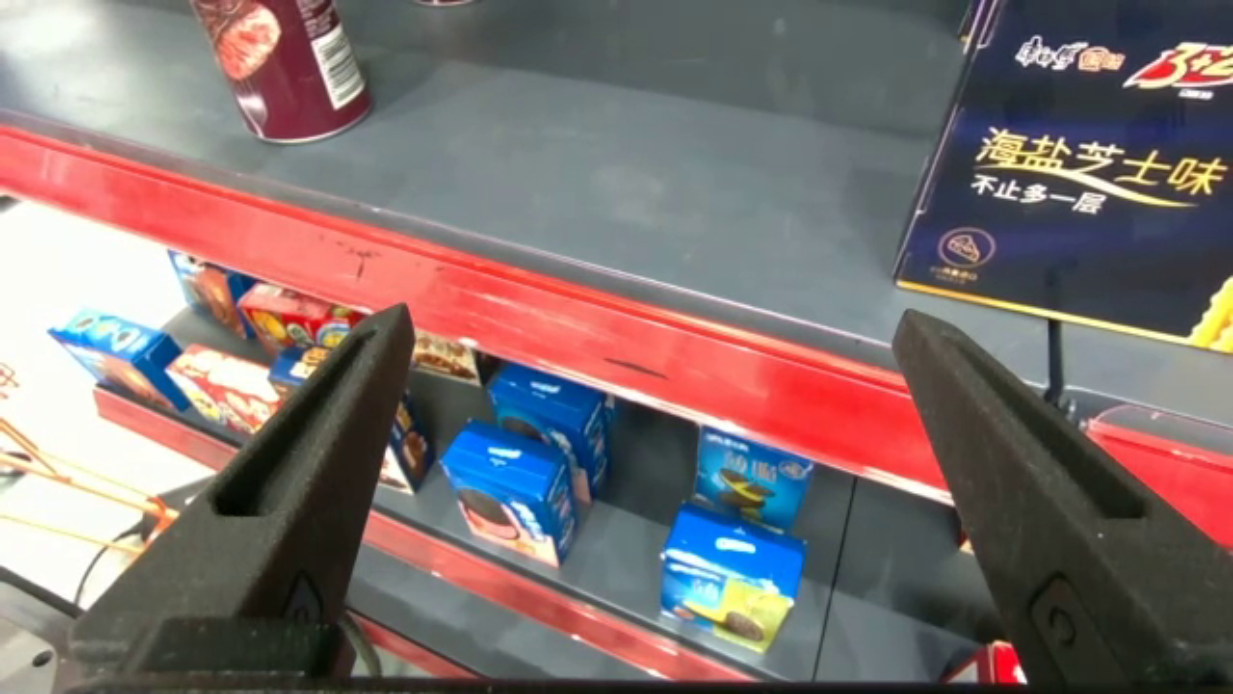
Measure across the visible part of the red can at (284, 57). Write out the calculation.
Actual size ≈ 6.0 cm
Opposite edges: (229, 80), (343, 34)
Size in pixels = √((343 - 229)² + (80 - 34)²) = 123 px
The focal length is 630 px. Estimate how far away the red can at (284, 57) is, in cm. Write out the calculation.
Depth = focal length × actual size / size in pixels = 630 × 6.0 / 123 = 30.7 cm
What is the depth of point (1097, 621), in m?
0.07
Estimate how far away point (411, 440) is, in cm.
61.5
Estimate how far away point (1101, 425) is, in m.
0.20
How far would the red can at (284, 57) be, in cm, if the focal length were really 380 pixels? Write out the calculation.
Depth = focal length × actual size / size in pixels = 380 × 6.0 / 123 = 18.5 cm
